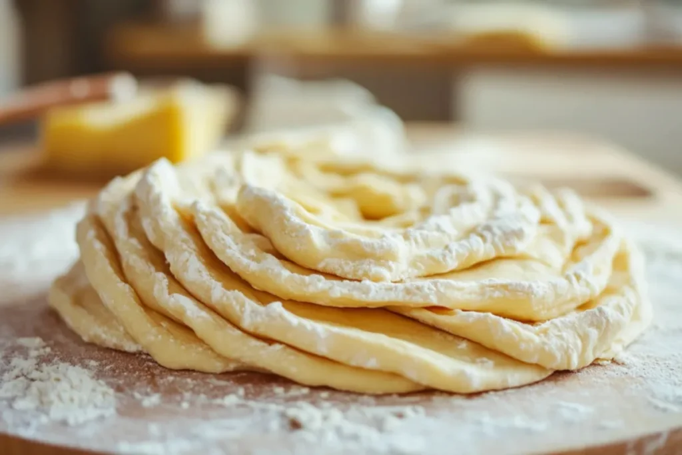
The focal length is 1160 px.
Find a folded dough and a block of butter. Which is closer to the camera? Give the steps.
Folded dough: at (353, 275), depth ≈ 41.8 cm
Block of butter: at (137, 130), depth ≈ 73.6 cm
Depths: 41.8 < 73.6
Answer: folded dough
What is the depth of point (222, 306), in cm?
41.5
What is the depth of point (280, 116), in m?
0.856
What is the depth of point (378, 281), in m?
0.417
